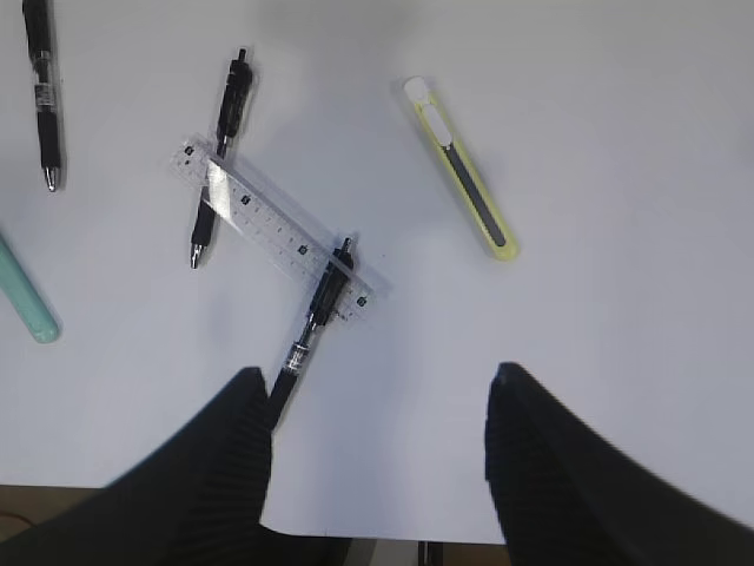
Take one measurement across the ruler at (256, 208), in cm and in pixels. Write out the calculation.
True size ≈ 16.1 cm
Edge pixels: (183, 144), (369, 307)
Size in the image = √((369 - 183)² + (307 - 144)²) = 247 px
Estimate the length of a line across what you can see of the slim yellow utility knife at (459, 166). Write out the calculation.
True size ≈ 12.8 cm
Edge pixels: (411, 78), (510, 259)
Size in the image = √((510 - 411)² + (259 - 78)²) = 206 px
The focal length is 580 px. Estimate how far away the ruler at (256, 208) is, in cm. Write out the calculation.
Depth = focal length × true size / size in the image = 580 × 16.1 / 247 = 37.8 cm
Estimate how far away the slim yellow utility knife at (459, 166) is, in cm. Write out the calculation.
Depth = focal length × true size / size in the image = 580 × 12.8 / 206 = 36.0 cm
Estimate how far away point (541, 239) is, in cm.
35.9
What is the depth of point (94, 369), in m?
0.390
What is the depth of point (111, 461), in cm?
38.6
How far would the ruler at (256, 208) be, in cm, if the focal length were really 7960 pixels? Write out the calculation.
Depth = focal length × true size / size in the image = 7960 × 16.1 / 247 = 518.9 cm
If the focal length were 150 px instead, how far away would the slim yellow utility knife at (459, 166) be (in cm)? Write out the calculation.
Depth = focal length × true size / size in the image = 150 × 12.8 / 206 = 9.3 cm
